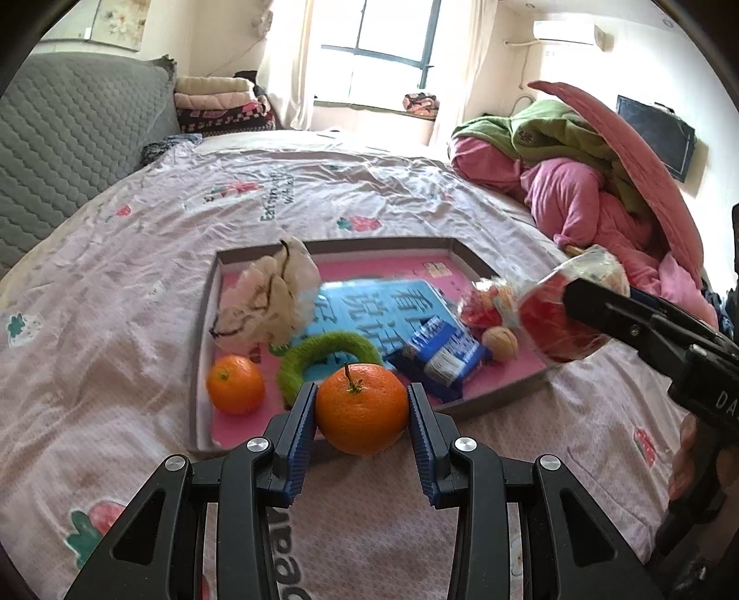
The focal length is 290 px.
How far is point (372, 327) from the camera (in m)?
0.256
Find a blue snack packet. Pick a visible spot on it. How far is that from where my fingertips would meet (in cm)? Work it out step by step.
Where the fingertips would meet: at (364, 391), depth ≈ 13.1 cm
Blue snack packet: at (442, 355), depth ≈ 20.4 cm
Ahead = object depth - fingertip depth = 20.4 - 13.1 = 7.3 cm
Right of the fingertips ≈ 5.7 cm
Down from the fingertips ≈ -0.7 cm
Total distance = sqrt(ahead^2 + right^2 + down^2) = sqrt(7.3^2 + 5.7^2 + (-0.7)^2) = 9.3 cm
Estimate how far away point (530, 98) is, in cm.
212.5
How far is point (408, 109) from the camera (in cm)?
227.7
